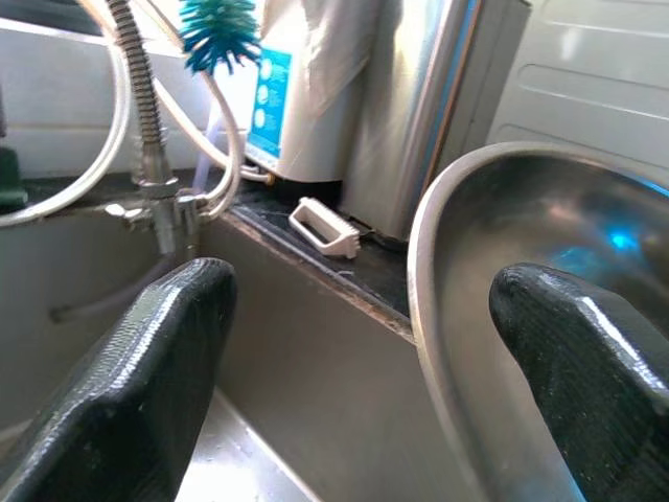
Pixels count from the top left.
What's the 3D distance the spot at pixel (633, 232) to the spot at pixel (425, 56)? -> 23.2 cm
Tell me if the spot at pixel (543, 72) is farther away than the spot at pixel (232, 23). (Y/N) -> Y
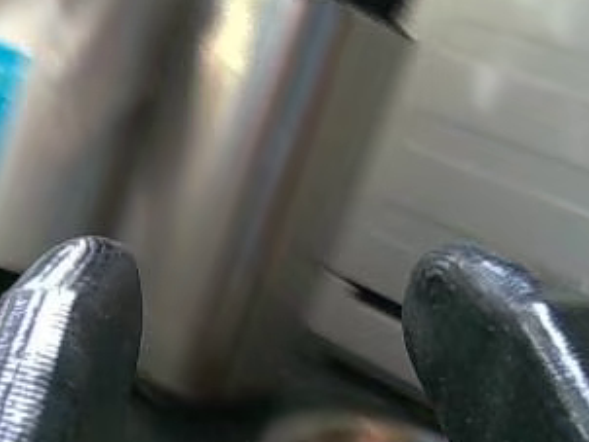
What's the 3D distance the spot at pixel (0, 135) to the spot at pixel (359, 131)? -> 19.9 cm
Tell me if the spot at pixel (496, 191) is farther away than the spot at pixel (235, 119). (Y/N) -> Y
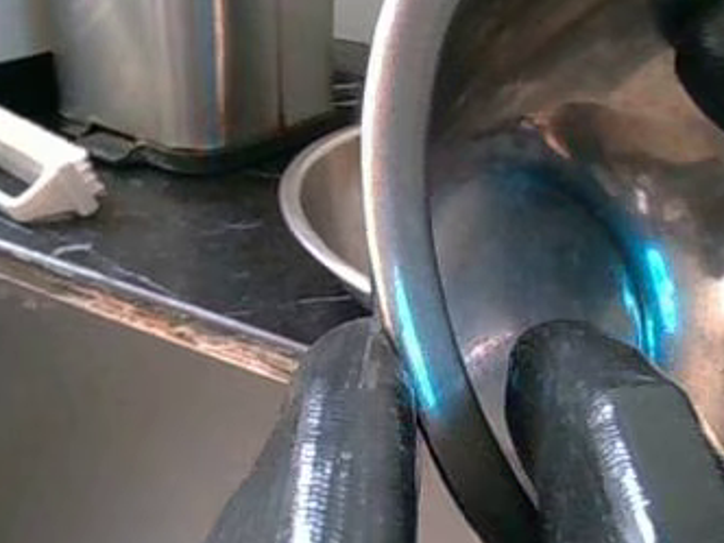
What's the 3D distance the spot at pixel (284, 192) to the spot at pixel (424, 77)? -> 20.7 cm
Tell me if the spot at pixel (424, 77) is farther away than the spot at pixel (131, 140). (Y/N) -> N
